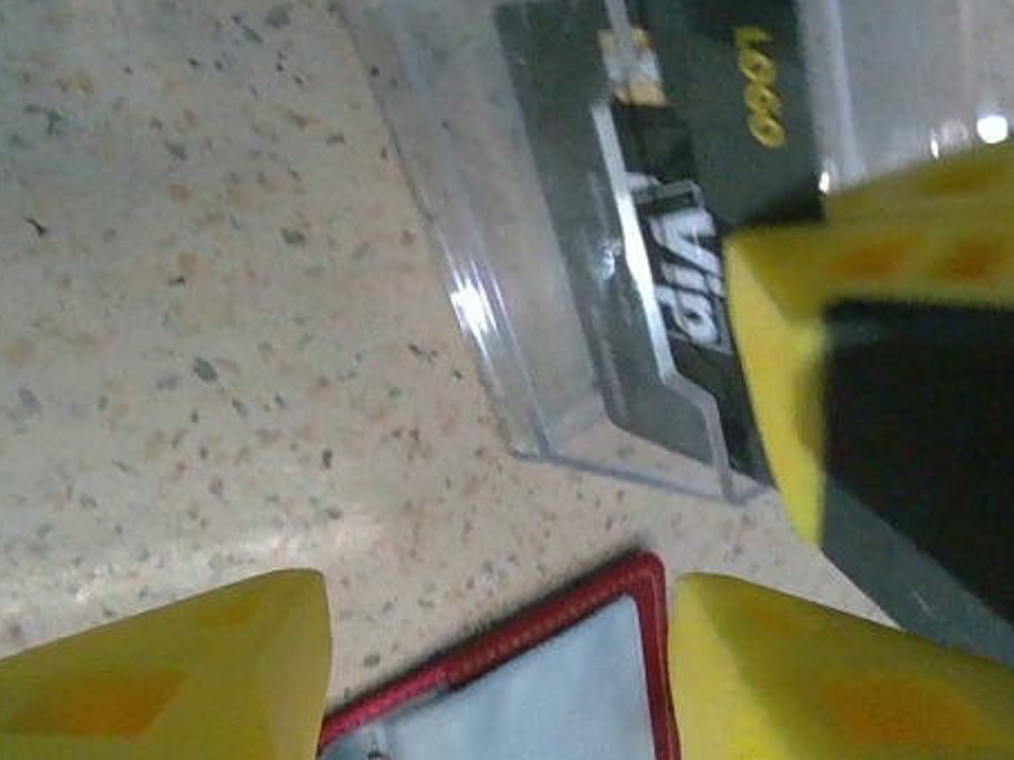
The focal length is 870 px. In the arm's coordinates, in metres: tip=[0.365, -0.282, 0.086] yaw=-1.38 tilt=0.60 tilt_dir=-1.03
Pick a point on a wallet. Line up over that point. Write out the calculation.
Wallet: at (539, 727)
Going straight down, the gripper lands at: (277, 397)
Offset right in the picture ≈ 0.052 m
Offset up in the picture ≈ -0.090 m
Picture right, in the arm's axes = (cos(yaw), sin(yaw)) = (cos(-1.38), sin(-1.38)) = (0.190, -0.982)
Picture up, in the arm's axes = (-sin(yaw), cos(yaw)) = (0.982, 0.190)
Move = offset right * picture right + offset up * picture up = 0.052 * (0.190, -0.982) + (-0.090) * (0.982, 0.190) = (-0.079, -0.068) m
Goal = tip + move = (0.365, -0.282) + (-0.079, -0.068) = (0.286, -0.350) m
Length of the move = sqrt((-0.079)^2 + (-0.068)^2) = 0.104 m
Lined up to begin with (within 0.02 m)? 0.104 >= 0.02, so no
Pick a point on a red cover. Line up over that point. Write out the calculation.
Red cover: at (637, 575)
Going straight down, the gripper lands at: (277, 397)
Offset right in the picture ≈ 0.082 m
Offset up in the picture ≈ -0.062 m
Picture right, in the arm's axes = (cos(yaw), sin(yaw)) = (cos(-1.38), sin(-1.38)) = (0.190, -0.982)
Picture up, in the arm's axes = (-sin(yaw), cos(yaw)) = (0.982, 0.190)
Move = offset right * picture right + offset up * picture up = 0.082 * (0.190, -0.982) + (-0.062) * (0.982, 0.190) = (-0.045, -0.092) m
Goal = tip + move = (0.365, -0.282) + (-0.045, -0.092) = (0.320, -0.374) m
Length of the move = sqrt((-0.045)^2 + (-0.092)^2) = 0.102 m
Lined up to begin with (within 0.02 m)? 0.102 >= 0.02, so no
